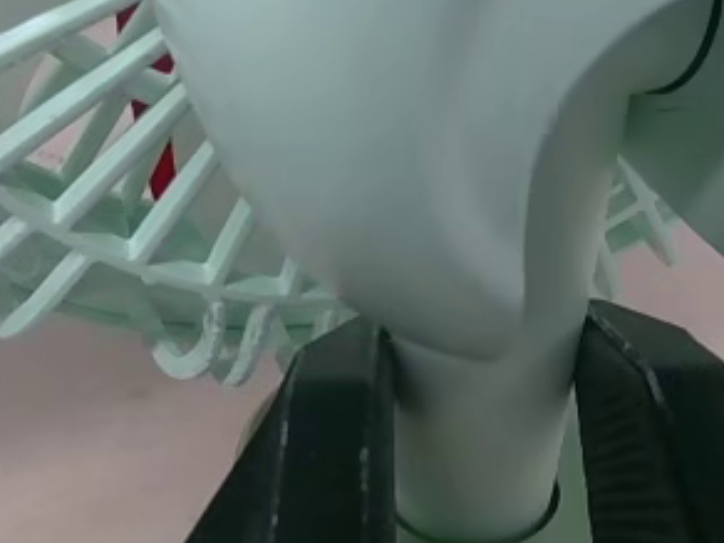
the spot at pixel column 712, row 164 distance from lens (centimeters): 6.9
the spot at pixel column 571, row 395 z-depth (centimeters): 9.4
the spot at pixel column 715, row 385 depth estimate (centimeters): 7.2
the spot at pixel column 80, row 187 z distance from camera (centimeters): 8.3
lens-to-spot at pixel column 117, row 60 distance (centimeters): 8.2
distance from camera to the spot at pixel column 16, row 484 (centimeters): 23.4
